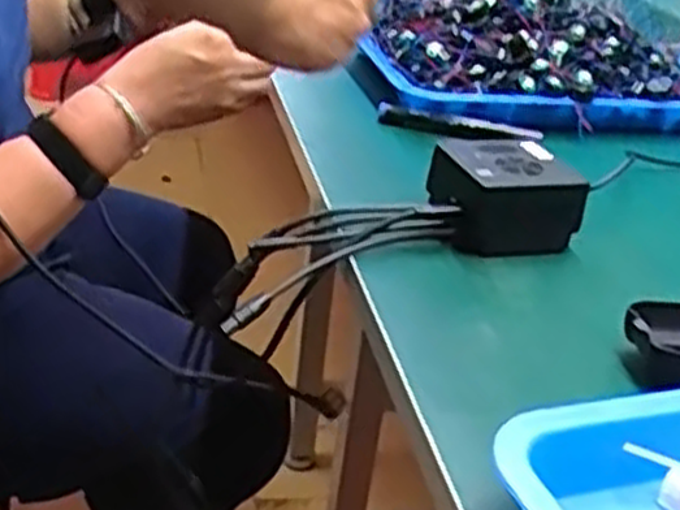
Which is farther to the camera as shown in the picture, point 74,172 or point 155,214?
point 155,214

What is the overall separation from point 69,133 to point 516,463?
1.568 feet

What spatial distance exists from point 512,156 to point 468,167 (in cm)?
4.2

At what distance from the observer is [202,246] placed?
4.012 ft

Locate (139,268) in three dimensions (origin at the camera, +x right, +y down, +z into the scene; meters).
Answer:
(-0.231, 0.016, 1.110)

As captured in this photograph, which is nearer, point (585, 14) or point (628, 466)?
point (628, 466)

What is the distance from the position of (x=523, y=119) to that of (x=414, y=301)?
1.075 ft

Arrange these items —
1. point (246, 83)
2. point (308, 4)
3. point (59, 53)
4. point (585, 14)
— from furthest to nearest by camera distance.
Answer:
point (59, 53) > point (585, 14) > point (246, 83) > point (308, 4)

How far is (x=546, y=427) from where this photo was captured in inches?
15.62

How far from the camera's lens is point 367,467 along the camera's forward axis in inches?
48.51

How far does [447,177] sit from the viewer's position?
2.032ft

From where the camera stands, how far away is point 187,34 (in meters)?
0.724

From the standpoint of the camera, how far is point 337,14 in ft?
1.641

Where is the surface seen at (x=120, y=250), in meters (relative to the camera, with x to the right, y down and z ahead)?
(-0.245, -0.005, 1.072)

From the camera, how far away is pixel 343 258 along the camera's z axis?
1.890ft

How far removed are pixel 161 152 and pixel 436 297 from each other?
2347mm

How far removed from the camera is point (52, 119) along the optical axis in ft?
2.374

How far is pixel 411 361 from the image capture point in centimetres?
49.0

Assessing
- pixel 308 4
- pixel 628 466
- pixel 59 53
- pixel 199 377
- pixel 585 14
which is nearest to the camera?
pixel 628 466

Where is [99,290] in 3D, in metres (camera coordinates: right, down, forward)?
(-0.240, 0.036, 0.959)

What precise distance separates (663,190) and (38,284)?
548 mm

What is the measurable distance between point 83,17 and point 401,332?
27.53 inches

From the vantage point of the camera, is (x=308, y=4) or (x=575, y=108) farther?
(x=575, y=108)
